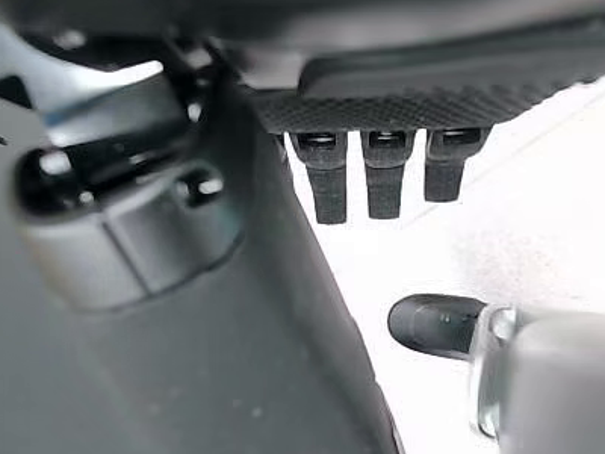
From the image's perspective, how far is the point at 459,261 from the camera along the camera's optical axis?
0.531 meters

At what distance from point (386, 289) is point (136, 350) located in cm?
50.2

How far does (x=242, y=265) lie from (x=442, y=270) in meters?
0.502

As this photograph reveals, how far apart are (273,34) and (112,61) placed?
0.81 inches

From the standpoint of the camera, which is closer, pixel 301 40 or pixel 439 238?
pixel 301 40

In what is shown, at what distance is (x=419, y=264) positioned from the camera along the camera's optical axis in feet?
1.776

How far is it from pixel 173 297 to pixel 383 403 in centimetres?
6.9

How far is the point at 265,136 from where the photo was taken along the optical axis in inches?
2.90

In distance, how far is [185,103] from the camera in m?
0.062

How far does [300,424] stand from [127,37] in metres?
0.068

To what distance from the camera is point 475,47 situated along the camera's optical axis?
0.220 feet

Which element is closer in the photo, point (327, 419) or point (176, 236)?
point (176, 236)

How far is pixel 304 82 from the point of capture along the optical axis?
7.4 cm

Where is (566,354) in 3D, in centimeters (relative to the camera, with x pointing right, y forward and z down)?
(6.5, 10.7, 3.1)

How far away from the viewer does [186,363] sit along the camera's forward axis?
0.069 meters

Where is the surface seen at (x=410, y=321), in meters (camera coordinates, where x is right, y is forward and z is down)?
(0.129, 0.530, 0.113)

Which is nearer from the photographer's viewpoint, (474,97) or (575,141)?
(474,97)

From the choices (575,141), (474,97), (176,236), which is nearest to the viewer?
(176,236)

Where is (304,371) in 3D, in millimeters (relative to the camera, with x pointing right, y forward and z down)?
(0, 81, 26)

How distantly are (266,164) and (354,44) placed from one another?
0.068ft

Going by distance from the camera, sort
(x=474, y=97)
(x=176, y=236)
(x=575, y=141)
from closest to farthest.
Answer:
1. (x=176, y=236)
2. (x=474, y=97)
3. (x=575, y=141)

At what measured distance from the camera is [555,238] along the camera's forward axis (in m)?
0.510

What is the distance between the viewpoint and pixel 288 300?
0.241 feet
